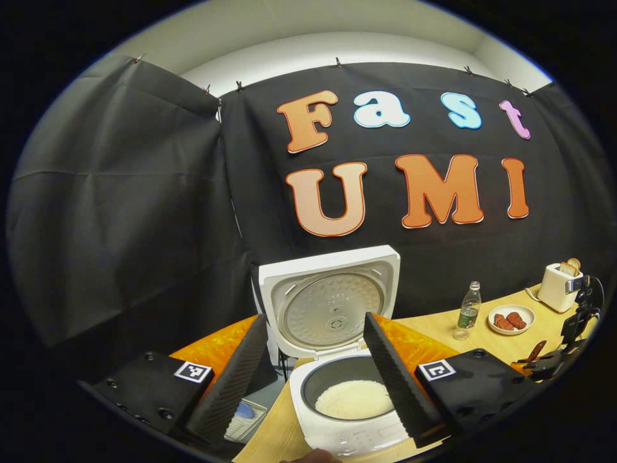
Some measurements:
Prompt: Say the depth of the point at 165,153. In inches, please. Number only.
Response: 21.9

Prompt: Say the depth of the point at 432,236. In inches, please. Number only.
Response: 27.4

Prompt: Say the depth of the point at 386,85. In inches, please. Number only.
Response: 25.8

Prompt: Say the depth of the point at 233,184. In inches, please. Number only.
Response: 36.5

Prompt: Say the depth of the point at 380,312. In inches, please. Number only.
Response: 14.8

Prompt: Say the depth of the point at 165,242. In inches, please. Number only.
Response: 21.1

